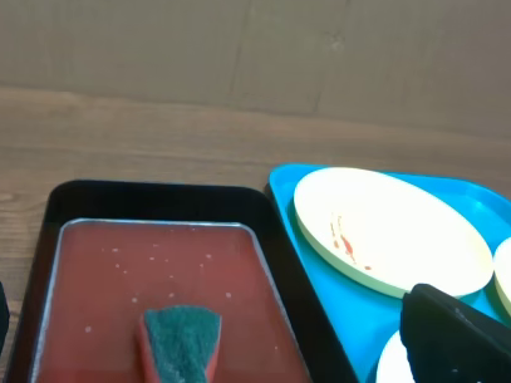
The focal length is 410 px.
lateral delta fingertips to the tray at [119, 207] Left by 73 millimeters
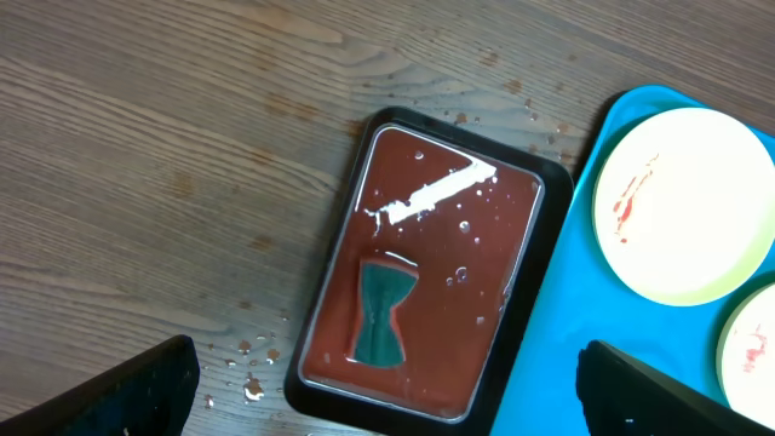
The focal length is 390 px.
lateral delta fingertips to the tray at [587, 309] Right by 198 millimeters
